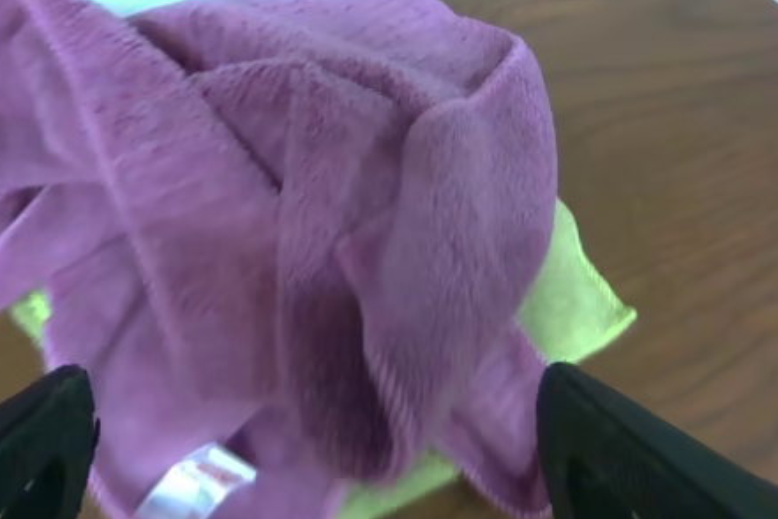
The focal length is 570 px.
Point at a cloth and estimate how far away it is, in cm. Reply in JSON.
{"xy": [254, 166], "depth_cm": 17.1}
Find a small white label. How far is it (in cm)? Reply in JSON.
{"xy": [212, 473], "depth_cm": 18.5}
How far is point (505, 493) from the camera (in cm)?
20.0
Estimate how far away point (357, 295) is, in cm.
14.0
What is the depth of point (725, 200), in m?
0.279
